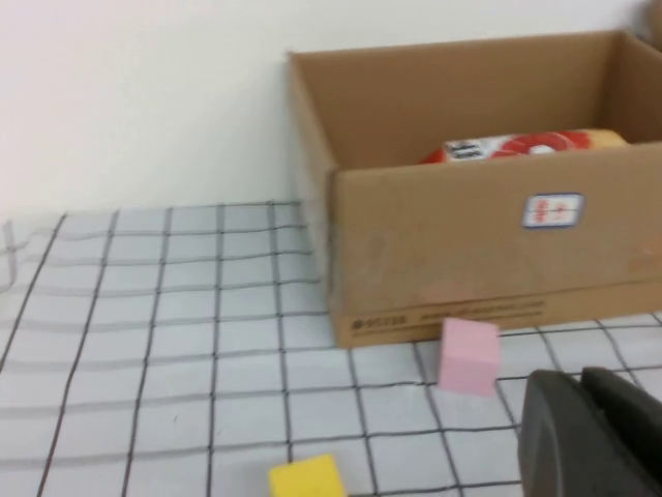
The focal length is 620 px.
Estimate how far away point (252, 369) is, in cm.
44.0
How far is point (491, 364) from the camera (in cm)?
40.3
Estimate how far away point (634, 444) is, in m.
0.09
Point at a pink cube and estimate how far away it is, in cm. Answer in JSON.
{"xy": [468, 355], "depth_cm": 40.6}
